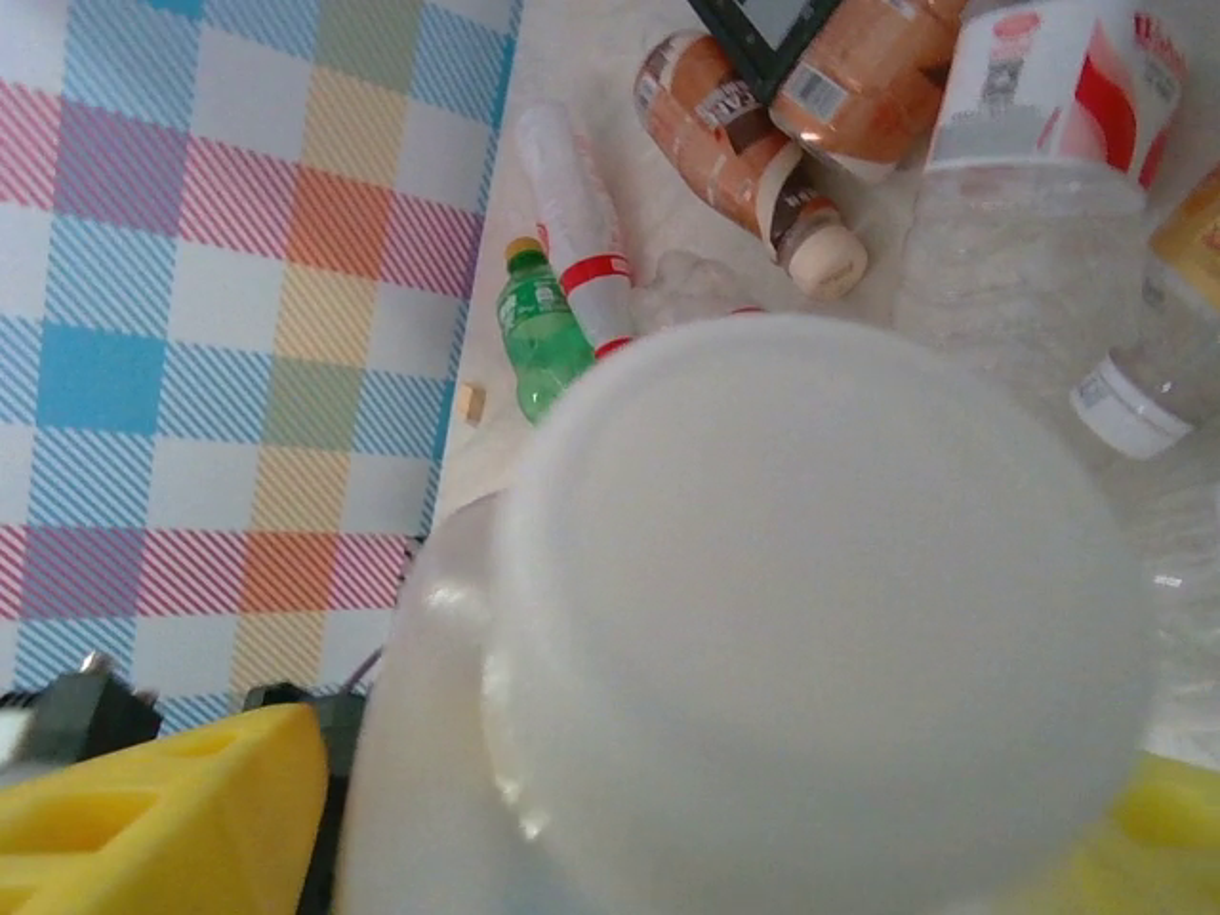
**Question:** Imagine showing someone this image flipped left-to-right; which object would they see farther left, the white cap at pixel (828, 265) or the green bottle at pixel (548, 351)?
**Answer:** the white cap

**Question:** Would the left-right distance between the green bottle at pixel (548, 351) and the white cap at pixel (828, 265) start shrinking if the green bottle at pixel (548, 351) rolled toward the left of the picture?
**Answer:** no

